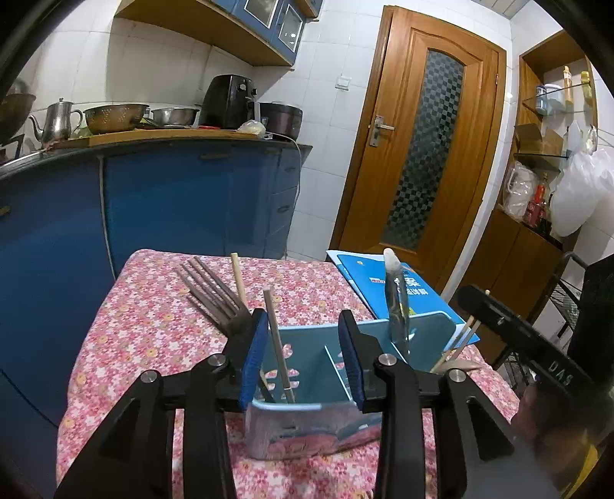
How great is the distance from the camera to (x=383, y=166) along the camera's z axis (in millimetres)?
1199

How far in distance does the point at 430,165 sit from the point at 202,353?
55.23 inches

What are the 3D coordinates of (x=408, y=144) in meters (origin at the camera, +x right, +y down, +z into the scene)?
(0.570, -0.621, 1.122)

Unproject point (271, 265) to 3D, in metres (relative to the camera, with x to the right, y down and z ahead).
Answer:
(-0.063, 0.017, 0.421)

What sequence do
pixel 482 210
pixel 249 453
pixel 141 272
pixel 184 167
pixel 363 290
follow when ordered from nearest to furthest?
pixel 249 453 → pixel 141 272 → pixel 363 290 → pixel 184 167 → pixel 482 210

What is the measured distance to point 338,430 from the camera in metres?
0.123

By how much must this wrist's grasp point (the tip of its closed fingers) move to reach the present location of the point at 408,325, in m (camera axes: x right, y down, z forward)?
(0.087, 0.024, 0.050)

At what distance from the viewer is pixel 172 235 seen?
1.854 ft

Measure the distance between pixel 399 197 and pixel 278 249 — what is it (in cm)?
81.5

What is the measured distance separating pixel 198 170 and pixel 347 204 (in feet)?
3.132

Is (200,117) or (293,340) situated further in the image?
(200,117)

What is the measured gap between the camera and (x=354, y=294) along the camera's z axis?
397 mm

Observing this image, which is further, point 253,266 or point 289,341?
point 253,266

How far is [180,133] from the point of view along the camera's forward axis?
0.435m

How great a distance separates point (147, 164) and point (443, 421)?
580 millimetres

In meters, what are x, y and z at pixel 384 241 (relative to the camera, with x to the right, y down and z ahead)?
(0.488, -0.092, 1.410)

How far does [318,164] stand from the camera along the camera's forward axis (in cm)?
140.5

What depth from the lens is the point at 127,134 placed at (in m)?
0.305

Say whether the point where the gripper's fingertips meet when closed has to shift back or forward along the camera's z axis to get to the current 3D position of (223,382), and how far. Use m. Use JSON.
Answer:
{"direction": "back", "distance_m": 0.064}

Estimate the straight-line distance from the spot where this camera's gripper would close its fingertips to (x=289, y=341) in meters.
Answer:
0.039

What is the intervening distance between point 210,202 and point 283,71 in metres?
1.162

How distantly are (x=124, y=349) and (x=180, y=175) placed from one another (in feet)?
1.531

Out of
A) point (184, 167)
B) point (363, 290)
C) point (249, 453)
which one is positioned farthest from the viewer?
point (184, 167)

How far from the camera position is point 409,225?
134.1 cm

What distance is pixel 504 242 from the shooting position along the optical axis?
0.895m

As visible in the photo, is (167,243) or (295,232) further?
(295,232)

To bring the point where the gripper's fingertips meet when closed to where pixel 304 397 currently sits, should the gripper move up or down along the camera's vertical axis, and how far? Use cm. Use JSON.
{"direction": "down", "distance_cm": 9.8}
